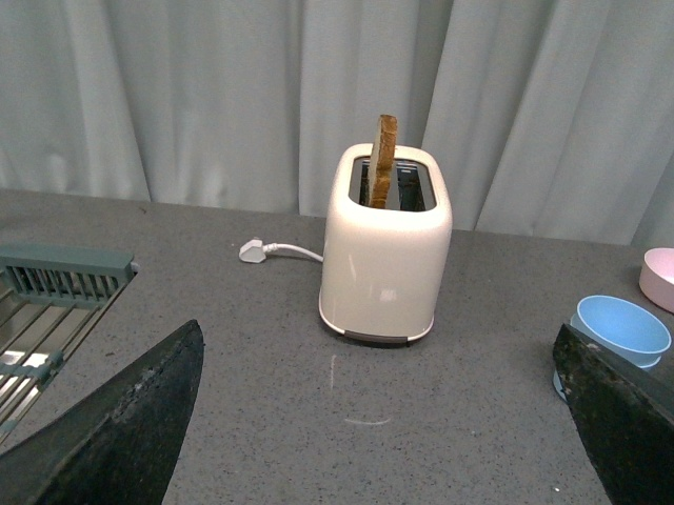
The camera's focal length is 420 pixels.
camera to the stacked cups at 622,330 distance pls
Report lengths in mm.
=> 429 mm
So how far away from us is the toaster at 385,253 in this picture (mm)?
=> 408 mm
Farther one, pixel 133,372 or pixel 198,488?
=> Pixel 198,488
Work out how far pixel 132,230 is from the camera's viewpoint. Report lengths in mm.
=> 674 mm
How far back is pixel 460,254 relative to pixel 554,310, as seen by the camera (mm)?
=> 106 mm
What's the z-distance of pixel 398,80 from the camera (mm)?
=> 595 mm
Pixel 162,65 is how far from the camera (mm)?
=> 632 mm
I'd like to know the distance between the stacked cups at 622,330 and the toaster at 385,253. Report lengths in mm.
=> 261 mm
